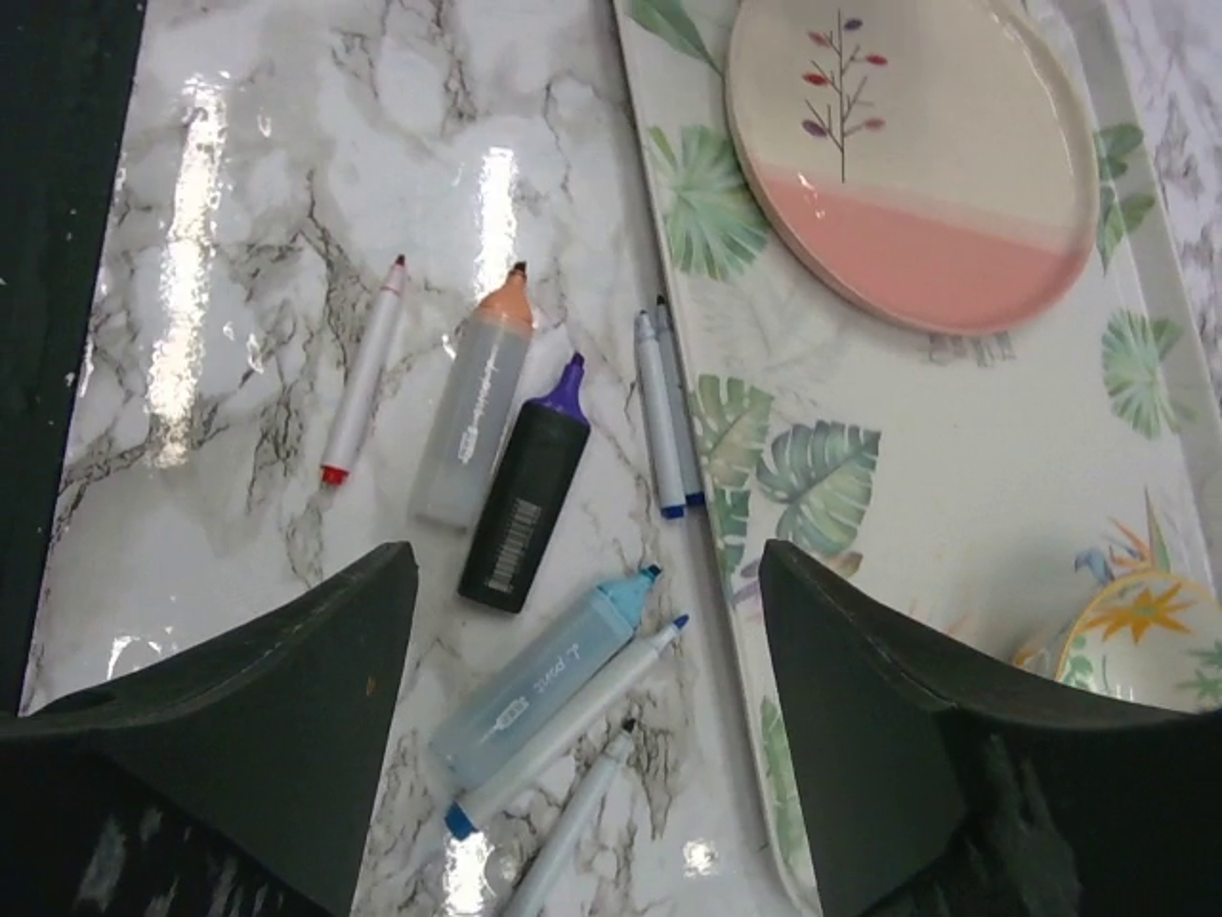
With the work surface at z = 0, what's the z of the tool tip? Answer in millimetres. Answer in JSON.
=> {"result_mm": 131}
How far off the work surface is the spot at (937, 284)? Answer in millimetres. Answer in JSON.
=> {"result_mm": 18}
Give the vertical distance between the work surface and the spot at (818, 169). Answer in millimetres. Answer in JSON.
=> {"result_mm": 15}
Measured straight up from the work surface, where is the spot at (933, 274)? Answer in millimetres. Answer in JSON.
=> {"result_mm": 18}
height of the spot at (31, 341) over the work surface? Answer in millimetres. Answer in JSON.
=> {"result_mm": 0}
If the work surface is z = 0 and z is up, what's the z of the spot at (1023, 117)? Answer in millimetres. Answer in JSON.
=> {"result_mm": 18}
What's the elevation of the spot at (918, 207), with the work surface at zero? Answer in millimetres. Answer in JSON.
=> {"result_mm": 17}
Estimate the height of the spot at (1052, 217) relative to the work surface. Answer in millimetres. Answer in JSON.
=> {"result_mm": 20}
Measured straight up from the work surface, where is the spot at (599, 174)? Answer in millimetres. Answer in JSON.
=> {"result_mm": 0}
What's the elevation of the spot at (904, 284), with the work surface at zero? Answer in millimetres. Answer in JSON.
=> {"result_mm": 18}
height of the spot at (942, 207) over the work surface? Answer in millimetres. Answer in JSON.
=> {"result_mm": 17}
